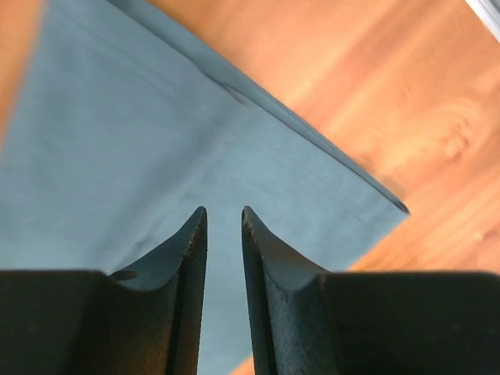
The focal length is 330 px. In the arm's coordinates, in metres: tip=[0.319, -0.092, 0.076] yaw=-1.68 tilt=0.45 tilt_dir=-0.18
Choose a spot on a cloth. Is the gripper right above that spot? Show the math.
Cloth: pixel (135, 128)
Going straight down, the gripper lands at: (222, 166)
Error right in the image ≈ -0.051 m
Error up in the image ≈ 0.026 m
Image right, in the arm's axes = (cos(yaw), sin(yaw)) = (cos(-1.68), sin(-1.68)) = (-0.109, -0.994)
Image up, in the arm's axes = (-sin(yaw), cos(yaw)) = (0.994, -0.109)
Move = error right × image right + error up × image up = -0.051 × (-0.109, -0.994) + 0.026 × (0.994, -0.109) = (0.031, 0.048) m
New position = tip + move = (0.319, -0.092) + (0.031, 0.048) = (0.350, -0.044) m
Distance to move = √(0.031² + 0.048²) = 0.057 m
Lined up (within 0.02 m)? 0.057 ≥ 0.02, so no
